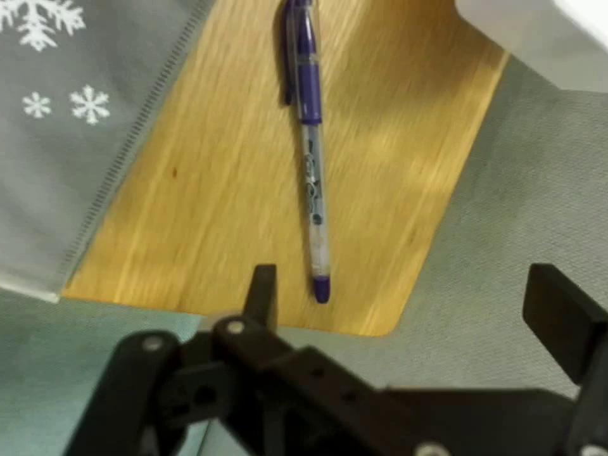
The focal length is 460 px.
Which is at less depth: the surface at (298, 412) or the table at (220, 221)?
the surface at (298, 412)

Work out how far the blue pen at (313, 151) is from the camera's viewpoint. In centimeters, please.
20.1 cm

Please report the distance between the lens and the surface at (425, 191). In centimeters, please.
24.2 cm

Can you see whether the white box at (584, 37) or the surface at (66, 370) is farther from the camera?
the surface at (66, 370)

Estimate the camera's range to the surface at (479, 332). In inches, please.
12.5 in

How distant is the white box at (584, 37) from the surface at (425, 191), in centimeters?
10.5 cm

